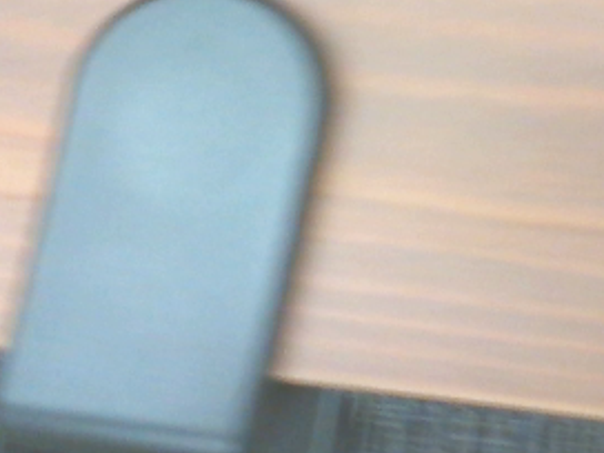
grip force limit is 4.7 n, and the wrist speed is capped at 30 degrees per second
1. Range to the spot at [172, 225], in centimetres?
20.0 centimeters
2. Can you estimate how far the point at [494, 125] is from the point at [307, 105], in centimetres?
2.9 centimeters
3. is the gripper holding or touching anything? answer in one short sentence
i can't see it clearly holding anything in this view.
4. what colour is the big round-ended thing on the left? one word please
blue
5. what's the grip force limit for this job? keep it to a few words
4.7 n
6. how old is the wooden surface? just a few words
can't tell from the photo
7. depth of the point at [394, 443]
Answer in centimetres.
95.9 centimeters
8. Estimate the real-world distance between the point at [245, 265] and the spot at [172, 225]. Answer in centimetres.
1.2 centimeters
